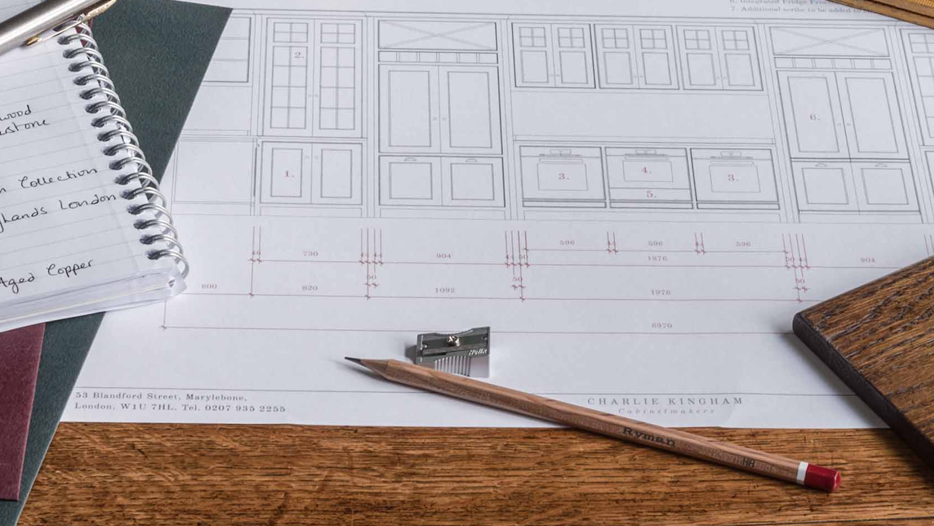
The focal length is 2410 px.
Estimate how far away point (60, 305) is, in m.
0.817
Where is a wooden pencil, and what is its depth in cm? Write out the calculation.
Position in the image: (601, 422)
Edge pixels: (350, 360), (835, 483)
Size in pixels = sqrt((835 - 350)**2 + (483 - 360)**2) = 500 px
Real size ~ 16.5 cm
Distance = focal length * real size / size in pixels = 2410 * 16.5 / 500 = 79.5 cm
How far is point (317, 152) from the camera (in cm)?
88.3
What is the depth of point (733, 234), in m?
0.861
